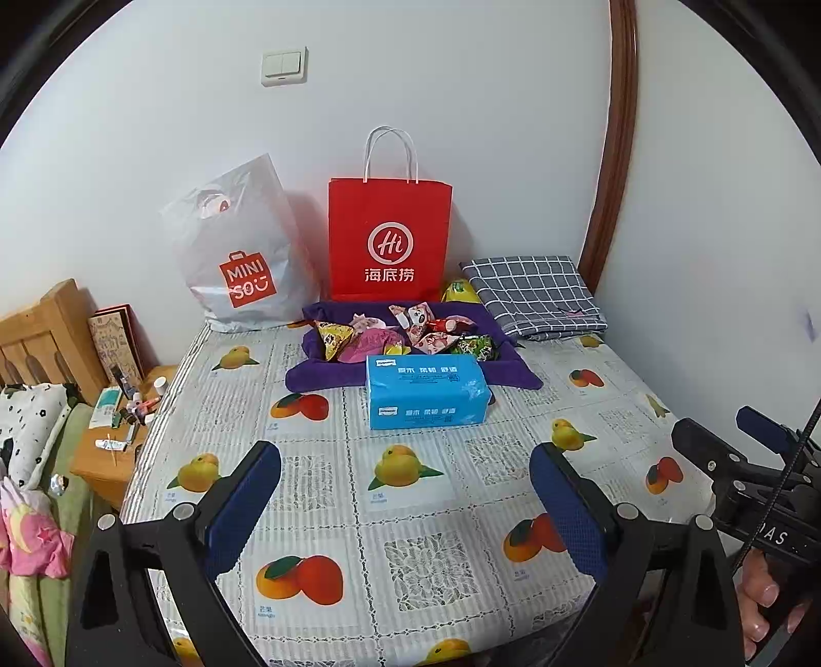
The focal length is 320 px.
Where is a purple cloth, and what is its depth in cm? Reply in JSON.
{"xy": [314, 373], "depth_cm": 43.9}
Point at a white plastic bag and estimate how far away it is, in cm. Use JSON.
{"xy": [232, 232], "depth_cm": 43.7}
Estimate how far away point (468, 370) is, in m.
0.418
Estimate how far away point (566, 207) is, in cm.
68.0
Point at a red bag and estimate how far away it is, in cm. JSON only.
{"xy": [386, 226], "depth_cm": 54.0}
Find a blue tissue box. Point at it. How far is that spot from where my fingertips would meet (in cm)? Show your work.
Where the fingertips would meet: pixel (403, 438), depth ≈ 13.1 cm
Blue tissue box: pixel (411, 390), depth ≈ 38.1 cm
Forward = object depth − fingertip depth = 38.1 − 13.1 = 25.0 cm
Right of the fingertips ≈ 0.9 cm
Down from the fingertips ≈ 0.6 cm
Distance = √(forward² + right² + down²) = √(25.0² + 0.9² + 0.6²) = 25.0 cm
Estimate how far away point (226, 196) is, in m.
0.387
